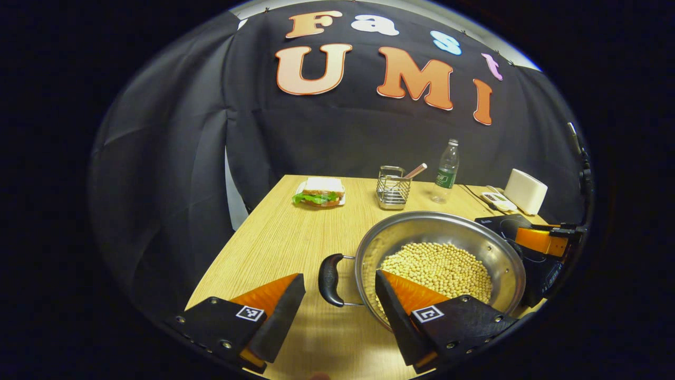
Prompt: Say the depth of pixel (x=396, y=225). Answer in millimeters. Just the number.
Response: 240

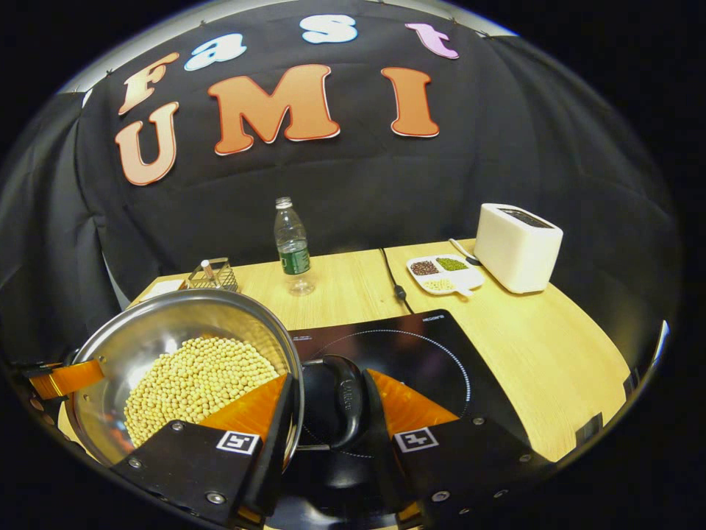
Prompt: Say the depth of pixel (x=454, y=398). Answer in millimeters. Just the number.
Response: 200

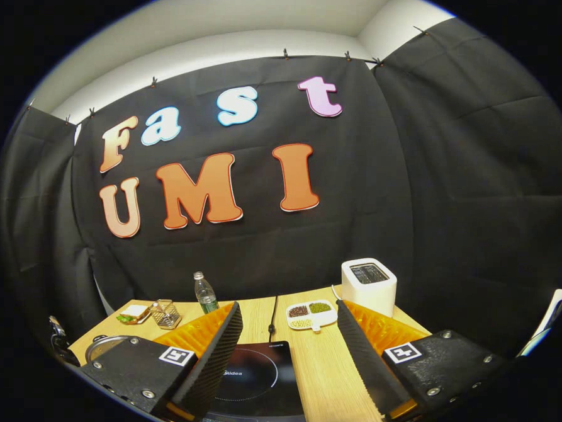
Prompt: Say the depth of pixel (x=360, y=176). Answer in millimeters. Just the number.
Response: 832

